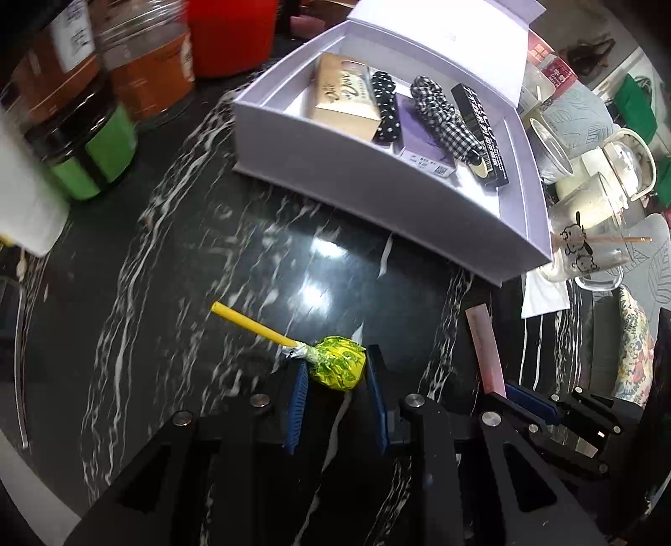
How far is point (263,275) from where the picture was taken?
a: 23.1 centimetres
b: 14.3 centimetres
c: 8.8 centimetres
b
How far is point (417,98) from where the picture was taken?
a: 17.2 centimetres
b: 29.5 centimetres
a
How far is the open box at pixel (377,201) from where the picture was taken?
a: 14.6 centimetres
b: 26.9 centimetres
a
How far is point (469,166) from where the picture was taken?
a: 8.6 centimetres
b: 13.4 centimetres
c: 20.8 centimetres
c
